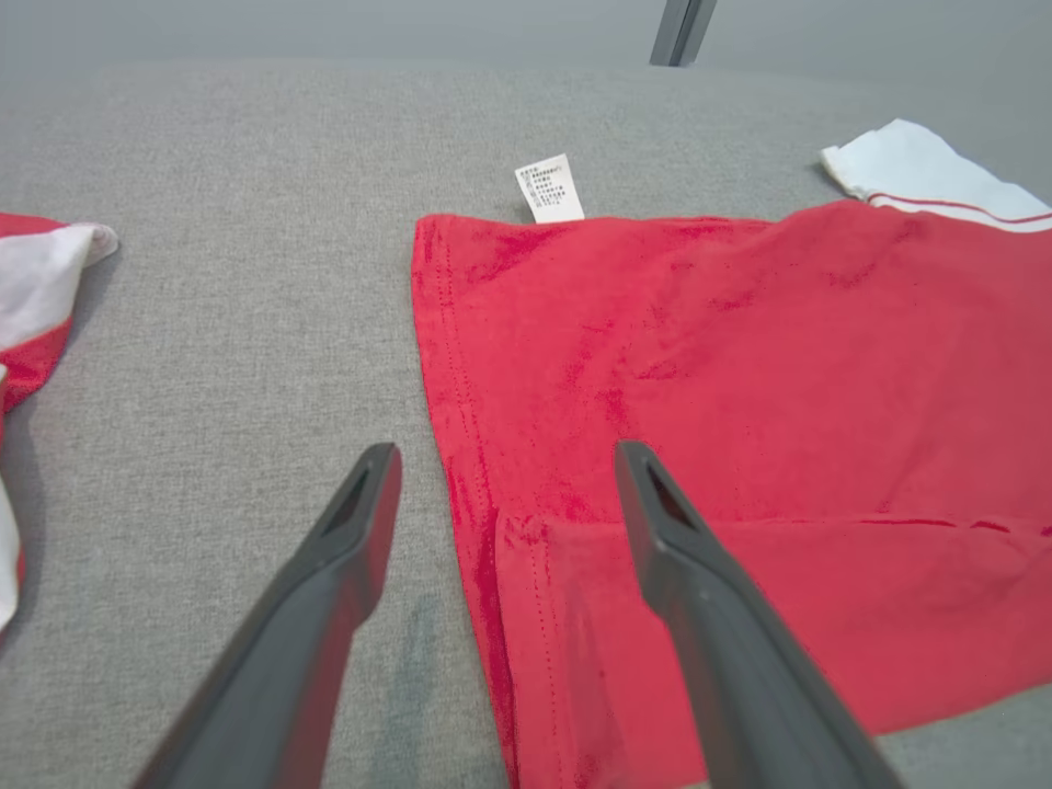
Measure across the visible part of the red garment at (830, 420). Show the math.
True size ≈ 21.4 cm
Edge pixels: (795, 214), (883, 731)
Size in the image = √((883 - 795)² + (731 - 214)²) = 524 px
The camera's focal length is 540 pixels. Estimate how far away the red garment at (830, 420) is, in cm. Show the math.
Distance = focal length × true size / size in the image = 540 × 21.4 / 524 = 22.1 cm
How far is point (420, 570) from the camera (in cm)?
17.6
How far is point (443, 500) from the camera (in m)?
0.188
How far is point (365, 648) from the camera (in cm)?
16.5
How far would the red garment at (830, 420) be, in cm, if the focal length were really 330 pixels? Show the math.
Distance = focal length × true size / size in the image = 330 × 21.4 / 524 = 13.5 cm
